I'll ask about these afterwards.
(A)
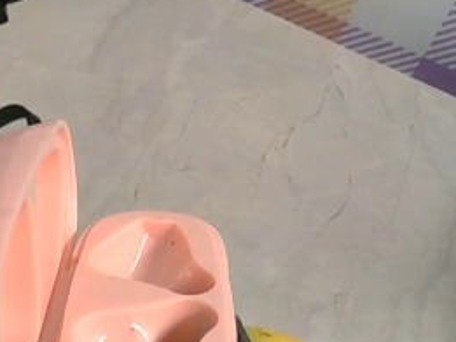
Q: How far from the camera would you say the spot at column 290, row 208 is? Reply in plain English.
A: The spot at column 290, row 208 sits about 0.502 metres away.
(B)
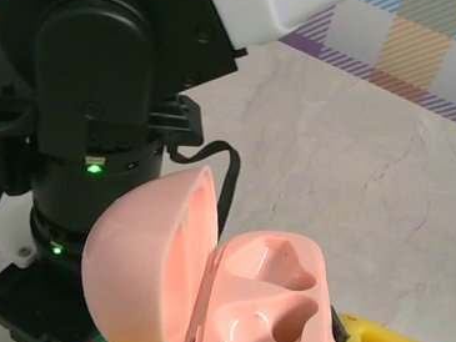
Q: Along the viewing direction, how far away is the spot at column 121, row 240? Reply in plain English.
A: I'd estimate 0.068 metres.
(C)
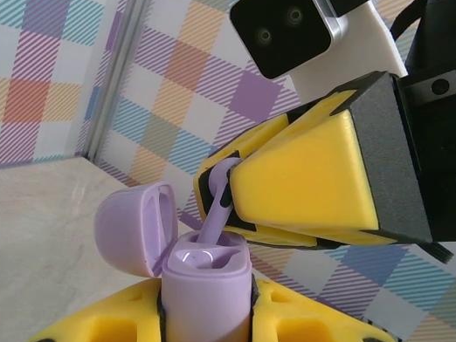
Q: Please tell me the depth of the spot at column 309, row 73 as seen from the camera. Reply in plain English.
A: About 0.177 metres from the camera.
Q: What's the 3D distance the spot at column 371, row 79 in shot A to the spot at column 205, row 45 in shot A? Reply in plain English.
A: About 0.161 metres apart.
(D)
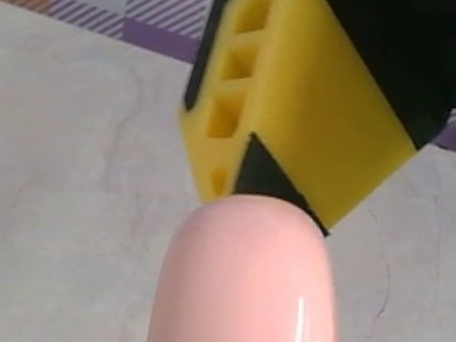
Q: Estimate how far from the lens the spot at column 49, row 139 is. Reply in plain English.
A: About 0.552 metres.
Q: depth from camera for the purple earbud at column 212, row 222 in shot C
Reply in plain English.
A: 0.093 metres from the camera.
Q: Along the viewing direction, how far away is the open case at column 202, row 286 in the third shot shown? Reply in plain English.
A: I'd say 0.066 metres.
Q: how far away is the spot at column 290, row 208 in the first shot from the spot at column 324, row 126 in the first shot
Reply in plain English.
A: 0.110 metres or so.
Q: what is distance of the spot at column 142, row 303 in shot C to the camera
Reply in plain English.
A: 0.073 metres or so.
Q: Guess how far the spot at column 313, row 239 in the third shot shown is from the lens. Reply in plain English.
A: Estimated at 0.142 metres.
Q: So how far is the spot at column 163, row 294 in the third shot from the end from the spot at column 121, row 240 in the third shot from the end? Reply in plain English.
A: Best guess: 0.010 metres.
